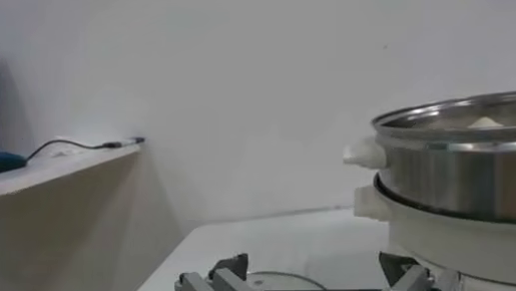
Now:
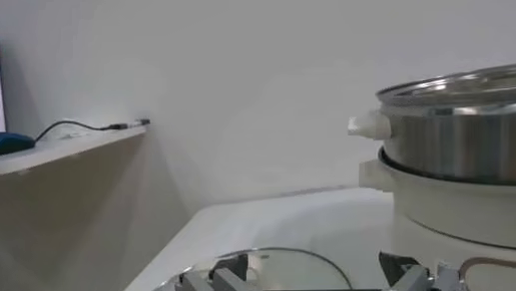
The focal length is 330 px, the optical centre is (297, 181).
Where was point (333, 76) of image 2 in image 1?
[328, 97]
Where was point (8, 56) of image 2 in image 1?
[3, 73]
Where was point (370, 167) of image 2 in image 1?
[365, 193]
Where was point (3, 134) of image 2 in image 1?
out of view
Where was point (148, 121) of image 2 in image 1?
[143, 140]
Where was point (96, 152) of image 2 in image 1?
[89, 169]
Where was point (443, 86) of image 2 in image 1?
[437, 113]
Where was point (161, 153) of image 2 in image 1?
[156, 171]
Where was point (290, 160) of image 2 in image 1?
[285, 179]
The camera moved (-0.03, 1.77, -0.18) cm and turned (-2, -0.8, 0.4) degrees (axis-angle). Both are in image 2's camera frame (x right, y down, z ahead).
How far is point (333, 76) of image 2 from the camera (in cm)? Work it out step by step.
Same point in image 1: (328, 97)
Lens distortion: small
Corrected for the turn = (328, 97) rotated by (2, 0.8, -0.4) degrees = (332, 84)
Parallax in y = 84 - 76 = 8 px, too small to triangulate
Estimated depth ≈ 66.6 cm
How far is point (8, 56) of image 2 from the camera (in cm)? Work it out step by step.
Same point in image 1: (3, 73)
Lens distortion: small
Corrected for the turn = (3, 73) rotated by (2, 0.8, -0.4) degrees = (7, 64)
Parallax in y = 64 - 56 = 8 px, too small to triangulate
Estimated depth ≈ 72.5 cm
